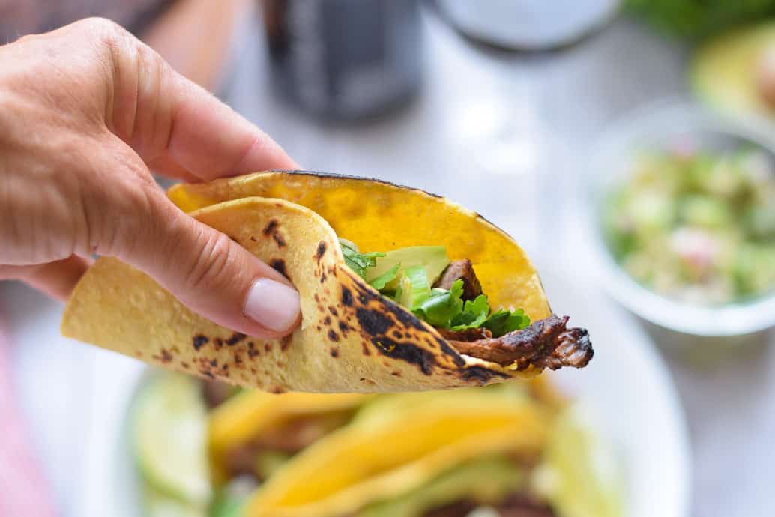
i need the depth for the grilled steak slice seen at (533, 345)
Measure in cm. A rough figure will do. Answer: 39 centimetres
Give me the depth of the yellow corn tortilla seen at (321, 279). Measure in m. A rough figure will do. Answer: 0.41 metres
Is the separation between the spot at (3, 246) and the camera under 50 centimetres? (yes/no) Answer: Yes
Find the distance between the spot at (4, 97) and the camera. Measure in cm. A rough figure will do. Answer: 38 centimetres
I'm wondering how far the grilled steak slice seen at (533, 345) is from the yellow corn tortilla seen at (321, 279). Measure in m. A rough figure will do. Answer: 0.07 metres
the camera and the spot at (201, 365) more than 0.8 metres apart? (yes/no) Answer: No
